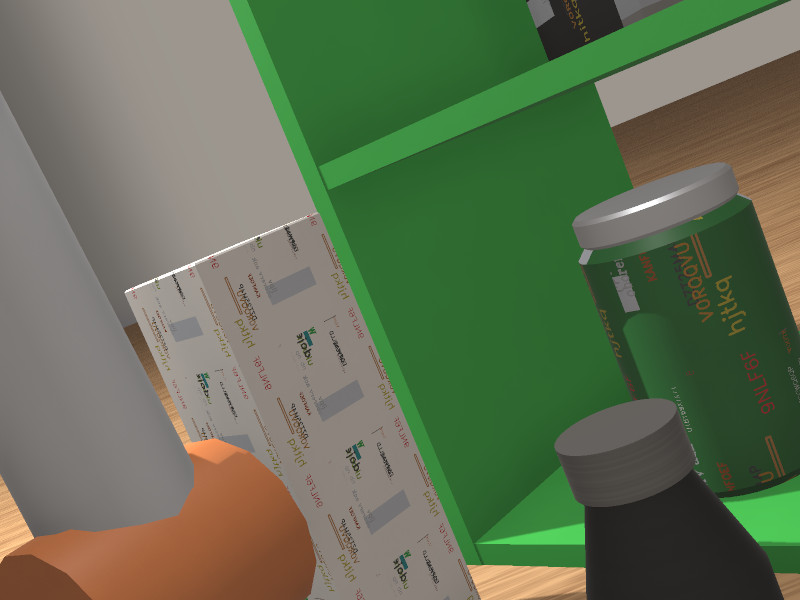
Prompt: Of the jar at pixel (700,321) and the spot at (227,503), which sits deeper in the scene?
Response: jar at pixel (700,321)

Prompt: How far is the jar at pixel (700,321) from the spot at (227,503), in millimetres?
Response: 220

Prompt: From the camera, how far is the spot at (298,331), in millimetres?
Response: 410

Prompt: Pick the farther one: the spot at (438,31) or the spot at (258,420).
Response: spot at (438,31)

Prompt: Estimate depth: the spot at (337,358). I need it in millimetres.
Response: 420

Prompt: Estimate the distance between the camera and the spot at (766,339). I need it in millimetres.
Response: 435

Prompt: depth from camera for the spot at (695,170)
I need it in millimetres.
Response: 472

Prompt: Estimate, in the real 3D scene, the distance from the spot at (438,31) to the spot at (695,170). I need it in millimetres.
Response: 187

